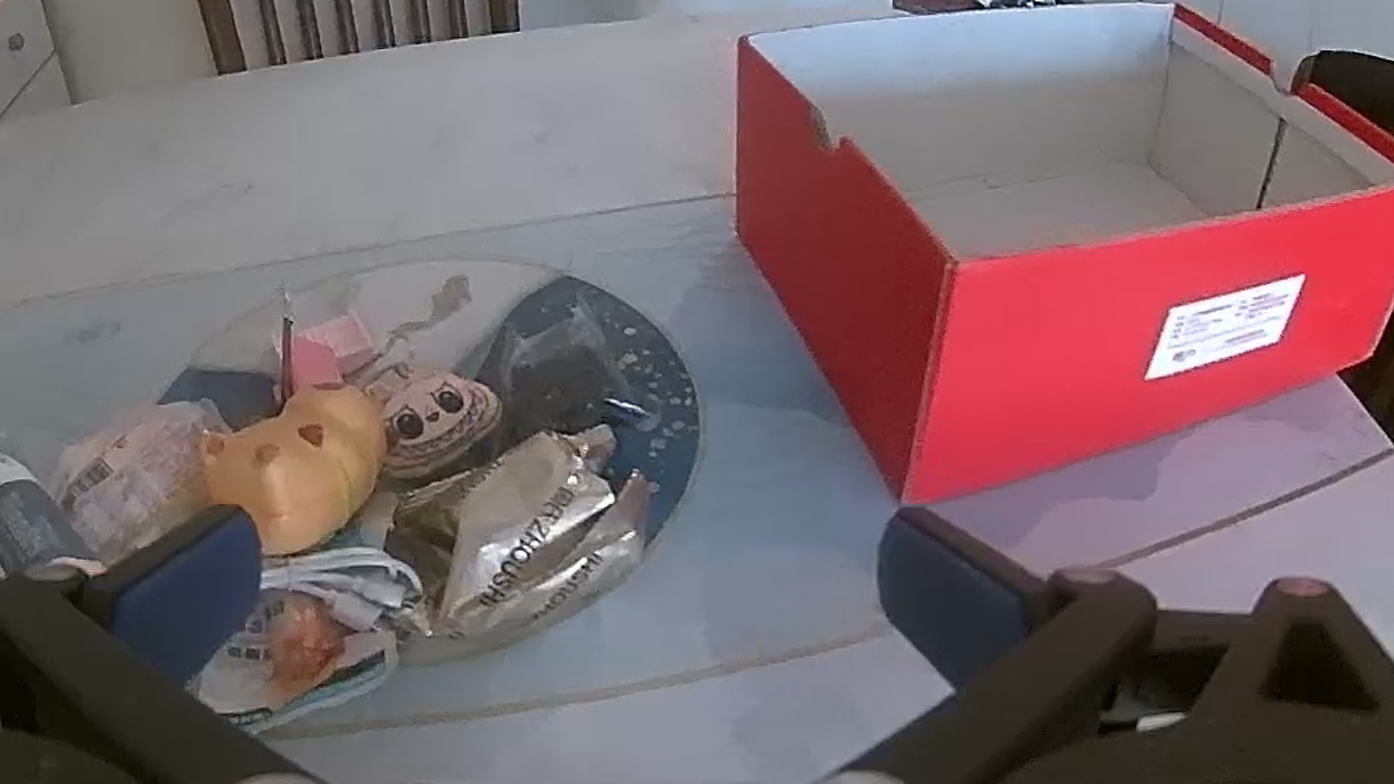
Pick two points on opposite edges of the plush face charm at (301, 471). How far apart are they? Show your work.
Actual size: about 4.3 cm
Opposite edges: (276, 418), (331, 535)
Apparent size = sqrt((331 - 276)^2 + (535 - 418)^2) = 129 px
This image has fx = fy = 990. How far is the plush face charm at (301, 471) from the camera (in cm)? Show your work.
Distance from the camera = focal length * actual size / apparent size = 990 * 4.3 / 129 = 33.0 cm
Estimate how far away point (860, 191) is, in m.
0.349
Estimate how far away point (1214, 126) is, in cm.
46.8
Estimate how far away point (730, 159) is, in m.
0.584
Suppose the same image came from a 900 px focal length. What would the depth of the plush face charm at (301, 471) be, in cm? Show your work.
Distance from the camera = focal length * actual size / apparent size = 900 * 4.3 / 129 = 30.0 cm
